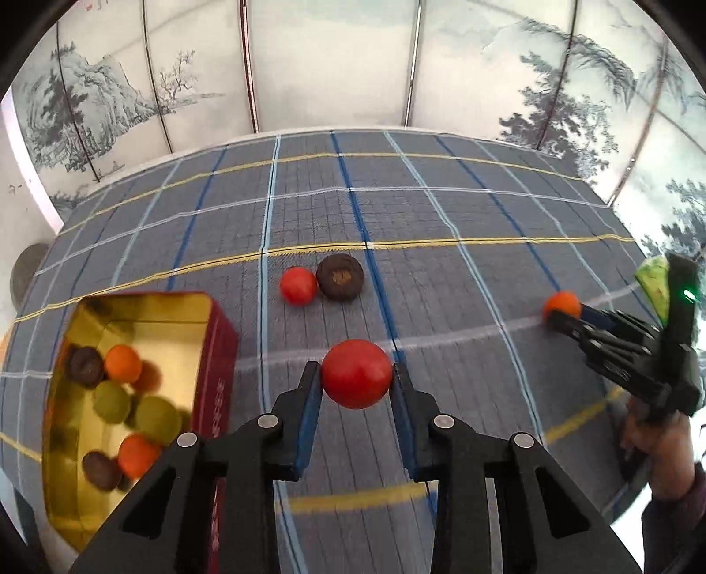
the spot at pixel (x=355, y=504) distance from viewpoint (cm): 13.8
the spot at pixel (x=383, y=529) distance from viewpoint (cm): 12.8
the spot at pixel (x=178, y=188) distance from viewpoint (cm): 34.3
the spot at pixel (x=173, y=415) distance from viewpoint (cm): 14.5
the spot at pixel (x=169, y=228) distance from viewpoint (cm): 28.7
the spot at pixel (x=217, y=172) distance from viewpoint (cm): 36.4
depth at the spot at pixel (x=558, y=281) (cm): 25.6
